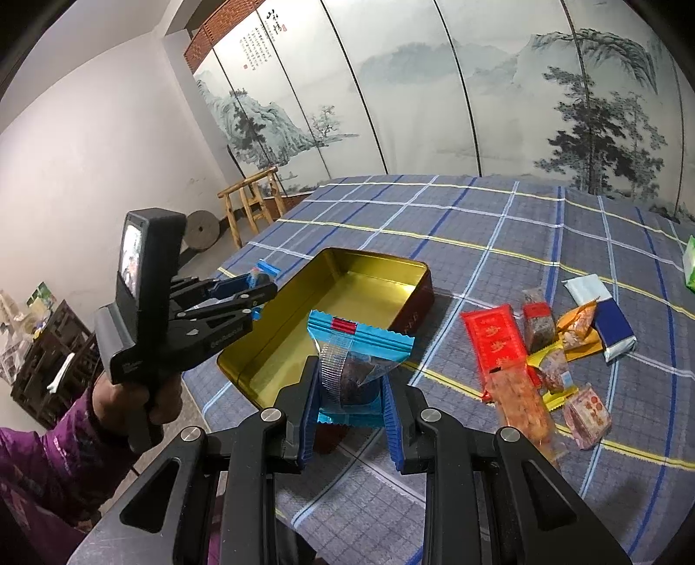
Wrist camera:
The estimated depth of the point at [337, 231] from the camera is 543 millimetres.
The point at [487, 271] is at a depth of 327 millimetres.
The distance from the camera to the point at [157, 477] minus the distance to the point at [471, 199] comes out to -433 millimetres.
